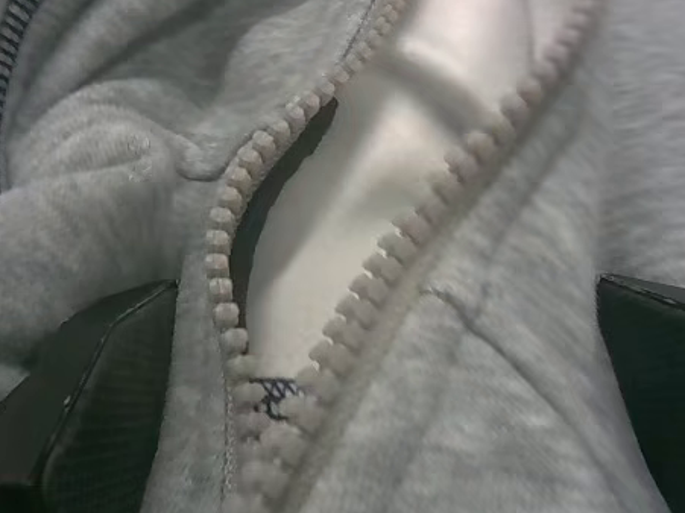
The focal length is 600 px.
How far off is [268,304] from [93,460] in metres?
0.032

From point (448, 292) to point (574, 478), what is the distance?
0.028 metres

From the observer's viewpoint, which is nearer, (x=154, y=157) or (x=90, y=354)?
(x=90, y=354)

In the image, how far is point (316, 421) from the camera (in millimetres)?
72

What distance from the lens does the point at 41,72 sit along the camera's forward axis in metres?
0.094

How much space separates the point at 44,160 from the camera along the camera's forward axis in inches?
3.43

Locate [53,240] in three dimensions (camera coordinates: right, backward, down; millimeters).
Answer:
(-38, -77, -2)

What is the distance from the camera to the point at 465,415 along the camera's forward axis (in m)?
0.076

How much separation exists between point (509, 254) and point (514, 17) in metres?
0.047

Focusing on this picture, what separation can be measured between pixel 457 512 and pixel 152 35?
0.088 metres

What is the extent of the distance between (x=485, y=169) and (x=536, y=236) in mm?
13

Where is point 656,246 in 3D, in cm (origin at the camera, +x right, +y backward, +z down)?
(5.3, -10.2, -0.2)

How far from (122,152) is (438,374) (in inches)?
2.18

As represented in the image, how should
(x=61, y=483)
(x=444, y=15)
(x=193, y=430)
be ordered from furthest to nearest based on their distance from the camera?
(x=444, y=15)
(x=193, y=430)
(x=61, y=483)

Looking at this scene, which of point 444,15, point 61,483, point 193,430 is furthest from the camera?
point 444,15

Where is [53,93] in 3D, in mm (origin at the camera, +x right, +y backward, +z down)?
(-46, -94, -26)

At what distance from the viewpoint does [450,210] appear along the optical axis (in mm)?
89

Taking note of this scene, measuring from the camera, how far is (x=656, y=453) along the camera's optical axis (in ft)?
0.264

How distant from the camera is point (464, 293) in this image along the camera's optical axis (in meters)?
0.082

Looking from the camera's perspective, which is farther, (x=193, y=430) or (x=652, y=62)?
(x=652, y=62)

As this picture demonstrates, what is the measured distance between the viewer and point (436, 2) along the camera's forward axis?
0.109 m

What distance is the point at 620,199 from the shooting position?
0.107 meters
